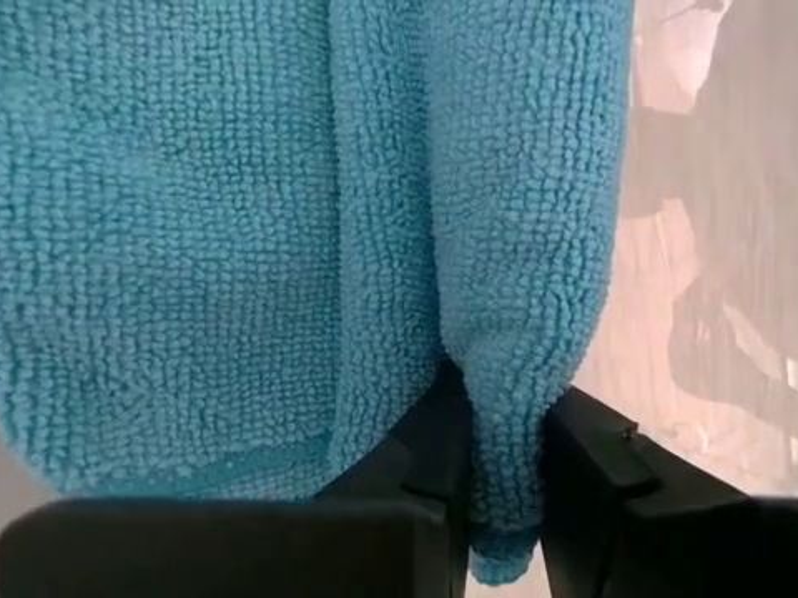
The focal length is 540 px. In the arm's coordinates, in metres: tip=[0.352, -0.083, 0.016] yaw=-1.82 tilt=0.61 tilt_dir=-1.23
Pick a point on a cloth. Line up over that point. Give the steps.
Cloth: at (504, 482)
Going straight down, the gripper lands at: (445, 382)
Gap right in the picture ≈ -0.015 m (as if seen from straight overhead; perspective puts the point's pixel right of the landing spot)
Gap up in the picture ≈ -0.008 m
Picture right, in the arm's axes = (cos(yaw), sin(yaw)) = (cos(-1.82), sin(-1.82)) = (-0.247, -0.969)
Picture up, in the arm's axes = (-sin(yaw), cos(yaw)) = (0.969, -0.247)
Move = gap right · picture right + gap up · picture up = -0.015 · (-0.247, -0.969) + (-0.008) · (0.969, -0.247) = (-0.004, 0.017) m
Goal = tip + move = (0.352, -0.083) + (-0.004, 0.017) = (0.348, -0.066) m
Distance to move = √((-0.004)² + 0.017²) = 0.017 m
Lined up to begin with (within 0.02 m)? 0.017 < 0.02, so yes
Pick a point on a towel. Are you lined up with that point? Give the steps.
Towel: at (506, 436)
Going straight down, the gripper lands at: (445, 382)
Gap right in the picture ≈ -0.014 m (as if seen from straight overhead; perspective puts the point's pixel right of the landing spot)
Gap up in the picture ≈ -0.001 m
Picture right, in the arm's axes = (cos(yaw), sin(yaw)) = (cos(-1.82), sin(-1.82)) = (-0.247, -0.969)
Picture up, in the arm's axes = (-sin(yaw), cos(yaw)) = (0.969, -0.247)
Move = gap right · picture right + gap up · picture up = -0.014 · (-0.247, -0.969) + (-0.001) · (0.969, -0.247) = (0.002, 0.014) m
Goal = tip + move = (0.352, -0.083) + (0.002, 0.014) = (0.354, -0.069) m
Distance to move = √(0.002² + 0.014²) = 0.014 m
Lined up (within 0.02 m)? 0.014 < 0.02, so yes
